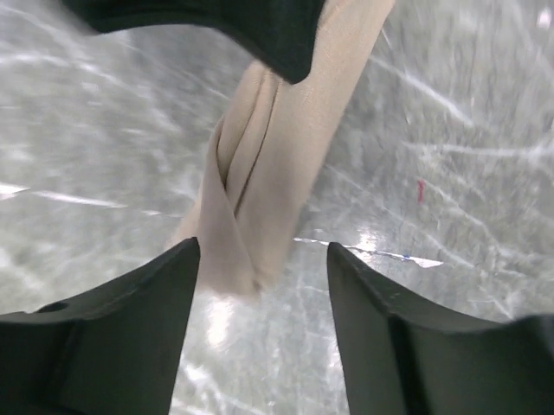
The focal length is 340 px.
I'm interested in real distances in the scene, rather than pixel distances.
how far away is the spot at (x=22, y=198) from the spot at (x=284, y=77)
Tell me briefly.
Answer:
About 20.6 cm apart.
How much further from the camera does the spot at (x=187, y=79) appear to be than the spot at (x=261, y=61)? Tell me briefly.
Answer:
About 8.2 cm further away.
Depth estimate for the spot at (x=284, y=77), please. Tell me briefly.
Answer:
About 16.6 cm from the camera.
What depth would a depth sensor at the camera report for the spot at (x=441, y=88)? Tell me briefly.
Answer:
Around 22.6 cm.
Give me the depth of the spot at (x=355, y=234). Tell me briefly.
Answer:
Looks like 23.6 cm.
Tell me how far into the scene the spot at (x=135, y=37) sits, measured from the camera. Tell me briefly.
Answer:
Roughly 22.7 cm from the viewpoint.
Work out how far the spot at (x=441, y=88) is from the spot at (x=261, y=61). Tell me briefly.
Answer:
Around 14.2 cm, point to point.
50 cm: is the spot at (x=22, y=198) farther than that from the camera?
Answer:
Nope.
